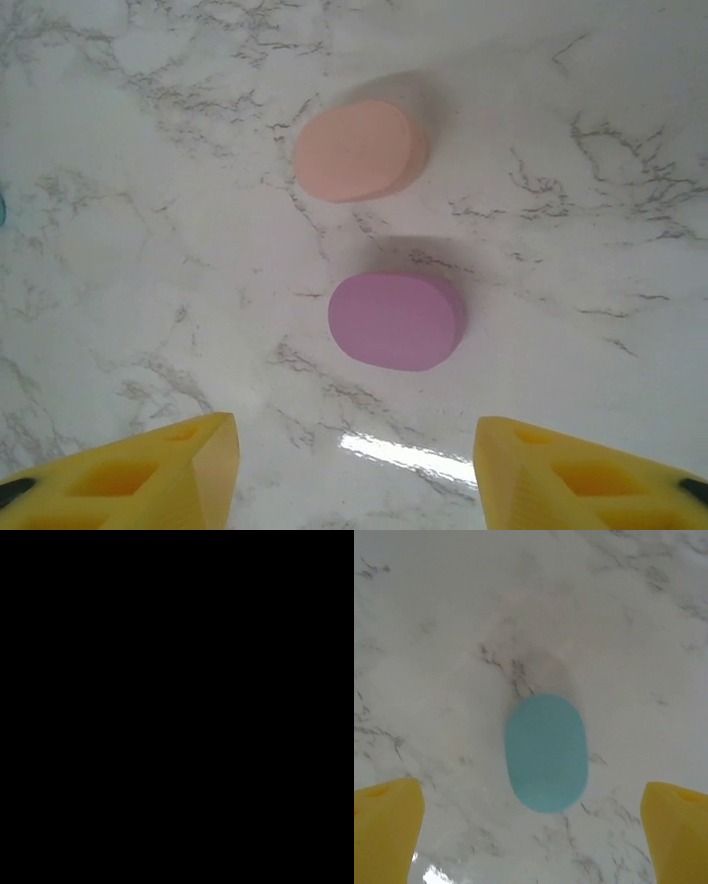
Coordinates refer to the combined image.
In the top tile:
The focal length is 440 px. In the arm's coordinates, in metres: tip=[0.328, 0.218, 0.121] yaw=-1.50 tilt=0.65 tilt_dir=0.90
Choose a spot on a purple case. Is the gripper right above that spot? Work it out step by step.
Purple case: pixel (394, 320)
Where the gripper would land: (483, 343)
Offset right in the picture: about -0.030 m
Offset up in the picture: about 0.011 m
Picture right, in the arm's axes = (cos(yaw), sin(yaw)) = (cos(-1.50), sin(-1.50)) = (0.071, -0.997)
Picture up, in the arm's axes = (-sin(yaw), cos(yaw)) = (0.997, 0.071)
Move = offset right * picture right + offset up * picture up = -0.030 * (0.071, -0.997) + 0.011 * (0.997, 0.071) = (0.009, 0.031) m
Target = tip + move = (0.328, 0.218) + (0.009, 0.031) = (0.337, 0.249) m
Length of the move = sqrt(0.009^2 + 0.031^2) = 0.032 m
Lined up (within 0.02 m)? 0.032 >= 0.02, so no
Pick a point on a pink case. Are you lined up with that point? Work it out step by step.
Pink case: pixel (360, 150)
Where the gripper would land: (483, 343)
Offset right in the picture: about -0.045 m
Offset up in the picture: about 0.082 m
Picture right, in the arm's axes = (cos(yaw), sin(yaw)) = (cos(-1.50), sin(-1.50)) = (0.071, -0.997)
Picture up, in the arm's axes = (-sin(yaw), cos(yaw)) = (0.997, 0.071)
Move = offset right * picture right + offset up * picture up = -0.045 * (0.071, -0.997) + 0.082 * (0.997, 0.071) = (0.079, 0.051) m
Target = tip + move = (0.328, 0.218) + (0.079, 0.051) = (0.407, 0.269) m
Length of the move = sqrt(0.079^2 + 0.051^2) = 0.094 m
Lined up (within 0.02 m)? 0.094 >= 0.02, so no
